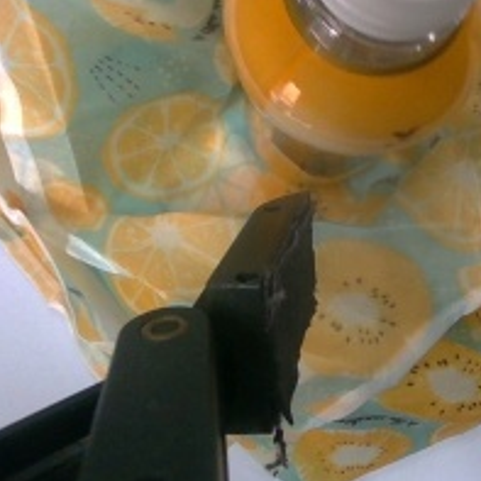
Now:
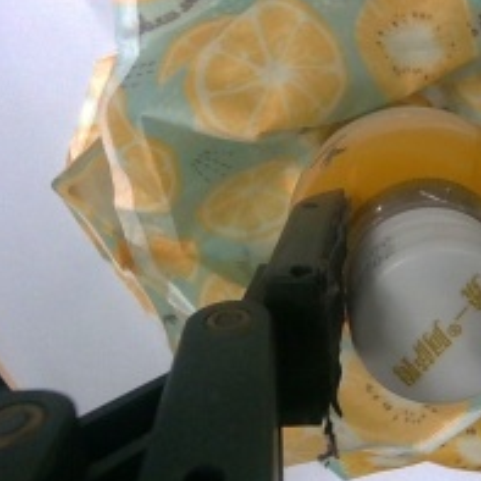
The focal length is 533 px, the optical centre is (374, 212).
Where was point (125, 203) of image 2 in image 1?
[14, 128]
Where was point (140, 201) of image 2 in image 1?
[31, 122]
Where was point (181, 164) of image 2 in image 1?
[78, 65]
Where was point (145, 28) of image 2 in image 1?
out of view
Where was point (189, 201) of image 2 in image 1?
[90, 126]
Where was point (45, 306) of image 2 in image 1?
out of view
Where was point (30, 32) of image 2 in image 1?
out of view
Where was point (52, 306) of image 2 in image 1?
out of view
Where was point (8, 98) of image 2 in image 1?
out of view
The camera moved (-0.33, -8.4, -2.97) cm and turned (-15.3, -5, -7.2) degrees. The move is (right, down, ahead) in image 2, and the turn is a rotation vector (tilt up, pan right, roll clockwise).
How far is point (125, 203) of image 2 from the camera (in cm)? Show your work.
In image 1: (14, 128)
Lens distortion: small
With the camera's turn undone = (14, 128) rotated by (15.3, 5, 7.2) degrees = (72, -64)
Disparity in y = -64 - 203 = -267 px
Pixels from centre = -64 - 212 = -276 px
Depth = (focal length * move down - pixels from centre * move ahead) / disparity = (533 * (-8.4) - (-276) * (-2.97)) / (-267) = (-4477.2 - 819.72) / (-267) = -5296.92 / (-267) = 19.8 cm
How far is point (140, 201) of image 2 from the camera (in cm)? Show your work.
In image 1: (31, 122)
Lens distortion: small
With the camera's turn undone = (31, 122) rotated by (15.3, 5, 7.2) degrees = (88, -69)
Disparity in y = -69 - 201 = -270 px
Pixels from centre = -69 - 212 = -281 px
Depth = (focal length * move down - pixels from centre * move ahead) / disparity = (533 * (-8.4) - (-281) * (-2.97)) / (-270) = (-4477.2 - 834.57) / (-270) = -5311.77 / (-270) = 19.7 cm
